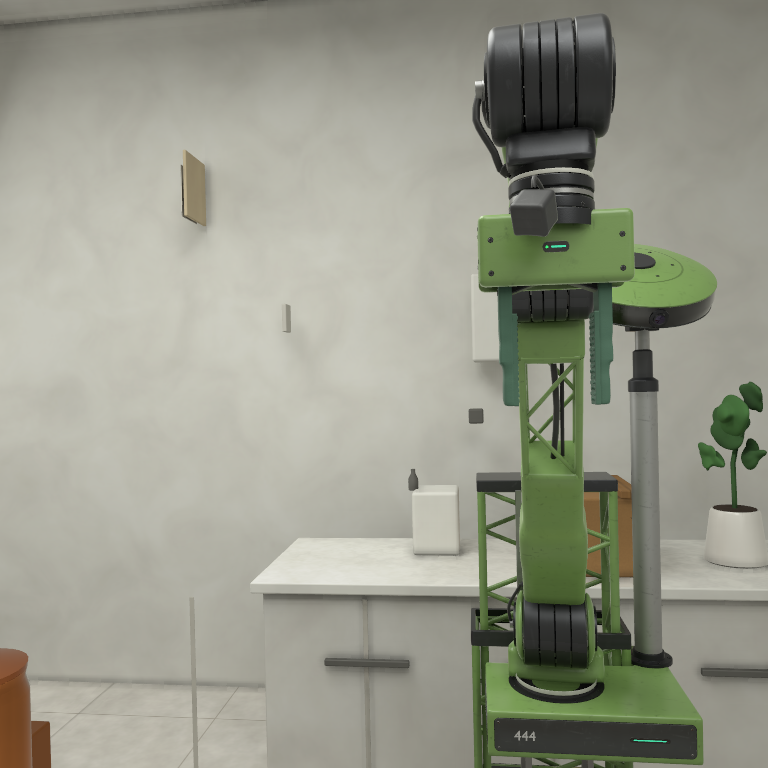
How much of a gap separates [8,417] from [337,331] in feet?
5.356

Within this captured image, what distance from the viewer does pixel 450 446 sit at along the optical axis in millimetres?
3087

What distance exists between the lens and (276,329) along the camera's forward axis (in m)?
3.177

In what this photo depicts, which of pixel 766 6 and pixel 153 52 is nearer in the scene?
pixel 766 6

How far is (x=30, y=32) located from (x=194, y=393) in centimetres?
186.8

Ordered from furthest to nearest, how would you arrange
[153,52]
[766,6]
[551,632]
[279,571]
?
[153,52], [766,6], [279,571], [551,632]

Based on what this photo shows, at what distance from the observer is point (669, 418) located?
2.973m

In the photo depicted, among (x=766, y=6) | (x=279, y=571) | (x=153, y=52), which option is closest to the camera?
(x=279, y=571)

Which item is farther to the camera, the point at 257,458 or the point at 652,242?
the point at 257,458

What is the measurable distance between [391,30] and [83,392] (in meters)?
2.154

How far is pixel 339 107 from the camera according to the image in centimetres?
313.1

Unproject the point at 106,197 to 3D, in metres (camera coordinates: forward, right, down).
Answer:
(3.269, -1.286, -0.865)

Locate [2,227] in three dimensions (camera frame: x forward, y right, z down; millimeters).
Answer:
(3335, -1804, -740)

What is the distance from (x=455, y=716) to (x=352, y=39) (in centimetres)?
273.8

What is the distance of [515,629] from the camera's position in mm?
1289

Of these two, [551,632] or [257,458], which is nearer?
[551,632]

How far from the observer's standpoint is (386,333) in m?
3.116

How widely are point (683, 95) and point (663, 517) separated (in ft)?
5.819

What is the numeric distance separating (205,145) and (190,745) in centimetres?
252.4

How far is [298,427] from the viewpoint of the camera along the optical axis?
10.400 ft

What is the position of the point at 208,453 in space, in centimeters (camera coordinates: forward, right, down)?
(322.3, -80.2, 31.8)

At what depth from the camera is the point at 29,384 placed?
332.7 centimetres

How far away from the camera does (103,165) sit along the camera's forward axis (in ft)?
10.726
